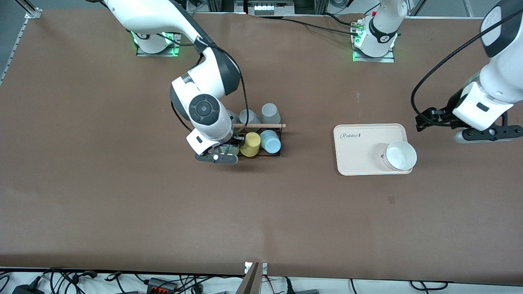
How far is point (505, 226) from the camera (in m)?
1.016
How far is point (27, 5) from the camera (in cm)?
133.8
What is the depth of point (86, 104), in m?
1.187
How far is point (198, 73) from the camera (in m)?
0.636
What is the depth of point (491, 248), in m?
0.993
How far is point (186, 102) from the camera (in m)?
0.604
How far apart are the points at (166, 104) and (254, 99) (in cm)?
39.5
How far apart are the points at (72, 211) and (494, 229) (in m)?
1.618
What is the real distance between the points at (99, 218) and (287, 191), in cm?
73.3
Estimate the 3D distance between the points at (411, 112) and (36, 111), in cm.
165.5
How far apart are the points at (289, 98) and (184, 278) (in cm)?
83.5
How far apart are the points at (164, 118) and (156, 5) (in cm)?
62.1
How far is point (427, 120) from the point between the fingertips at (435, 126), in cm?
10.7
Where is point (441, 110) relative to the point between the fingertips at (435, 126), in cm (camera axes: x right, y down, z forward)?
-4.5, -3.0, -9.3
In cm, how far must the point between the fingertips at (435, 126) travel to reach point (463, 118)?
20.9
